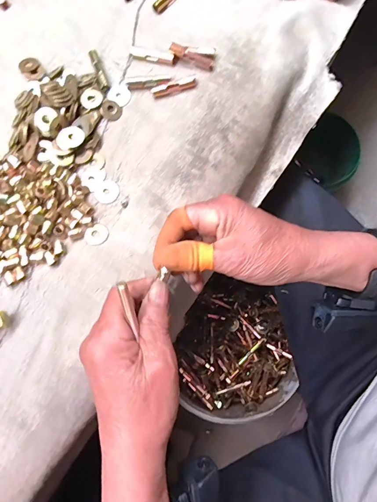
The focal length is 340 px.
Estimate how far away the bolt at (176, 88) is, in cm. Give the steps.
Edge pixels: (151, 93), (197, 80)
True span ≈ 4.8 cm
Span in pixels = sqrt((197 - 151)^2 + (93 - 80)^2) = 48 px
Depth = focal length * true span / span in pixels = 340 * 4.8 / 48 = 34.0 cm
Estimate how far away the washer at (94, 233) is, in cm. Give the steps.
Edge pixels: (84, 235), (109, 234)
True span ≈ 2.3 cm
Span in pixels = sqrt((109 - 84)^2 + (235 - 234)^2) = 25 px
Depth = focal length * true span / span in pixels = 340 * 2.3 / 25 = 31.3 cm
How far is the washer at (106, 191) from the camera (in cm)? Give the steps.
Edge pixels: (93, 192), (119, 192)
True span ≈ 2.5 cm
Span in pixels = 119 - 93 = 26 px
Depth = focal length * true span / span in pixels = 340 * 2.5 / 26 = 32.7 cm
